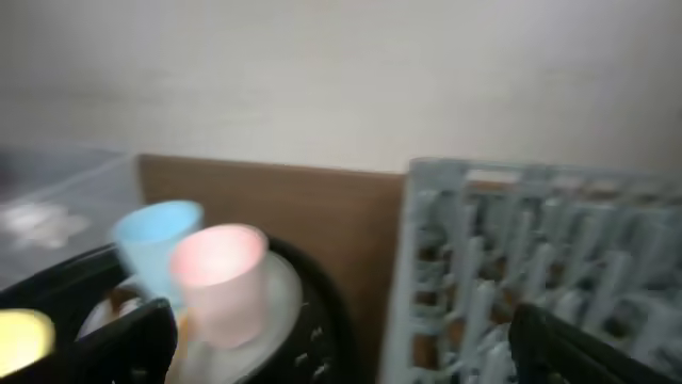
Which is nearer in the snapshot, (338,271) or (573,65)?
(338,271)

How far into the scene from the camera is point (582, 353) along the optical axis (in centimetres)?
6.7

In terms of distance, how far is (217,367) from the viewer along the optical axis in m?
0.280

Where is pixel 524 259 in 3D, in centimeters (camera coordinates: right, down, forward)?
(18.8, 6.9, 34.5)

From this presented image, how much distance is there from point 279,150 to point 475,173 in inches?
14.28

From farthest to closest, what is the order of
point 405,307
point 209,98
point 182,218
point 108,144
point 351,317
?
point 108,144
point 209,98
point 182,218
point 351,317
point 405,307

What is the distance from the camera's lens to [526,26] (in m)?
0.496

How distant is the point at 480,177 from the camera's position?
0.593 m

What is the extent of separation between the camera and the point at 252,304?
0.918 ft

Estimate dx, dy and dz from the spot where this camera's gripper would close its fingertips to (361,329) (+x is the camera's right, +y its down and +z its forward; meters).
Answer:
(0.022, 0.094, 0.227)

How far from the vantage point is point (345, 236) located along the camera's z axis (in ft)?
1.513

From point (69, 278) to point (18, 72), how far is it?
650 millimetres

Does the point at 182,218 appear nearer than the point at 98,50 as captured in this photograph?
Yes

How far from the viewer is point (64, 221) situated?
44.0 centimetres

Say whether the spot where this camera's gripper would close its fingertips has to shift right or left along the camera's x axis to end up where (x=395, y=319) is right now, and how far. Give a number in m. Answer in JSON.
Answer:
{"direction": "right", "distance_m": 0.033}

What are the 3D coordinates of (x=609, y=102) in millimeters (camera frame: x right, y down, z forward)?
(404, -132, 511)

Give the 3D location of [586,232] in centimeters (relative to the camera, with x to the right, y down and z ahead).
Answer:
(26.5, 4.4, 36.5)

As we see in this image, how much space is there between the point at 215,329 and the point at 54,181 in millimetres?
488

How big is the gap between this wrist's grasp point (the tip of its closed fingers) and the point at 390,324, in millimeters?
123

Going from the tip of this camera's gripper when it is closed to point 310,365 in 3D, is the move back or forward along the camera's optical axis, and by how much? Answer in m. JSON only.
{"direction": "forward", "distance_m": 0.183}

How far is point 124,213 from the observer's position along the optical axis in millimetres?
508

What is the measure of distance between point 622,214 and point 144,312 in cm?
46.1

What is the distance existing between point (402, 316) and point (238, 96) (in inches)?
22.02

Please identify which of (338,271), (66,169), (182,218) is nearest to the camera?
(182,218)

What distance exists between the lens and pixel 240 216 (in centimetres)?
51.2

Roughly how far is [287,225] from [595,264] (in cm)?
37.1

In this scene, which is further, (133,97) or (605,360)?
(133,97)
